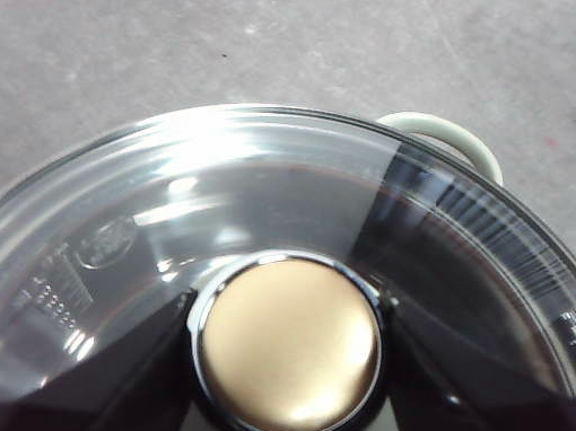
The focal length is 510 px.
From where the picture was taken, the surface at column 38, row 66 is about 16.2 in away.
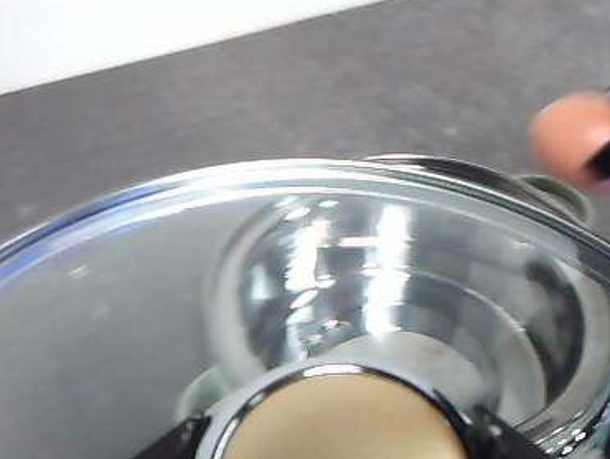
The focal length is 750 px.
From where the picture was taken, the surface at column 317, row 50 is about 35.0 in away.
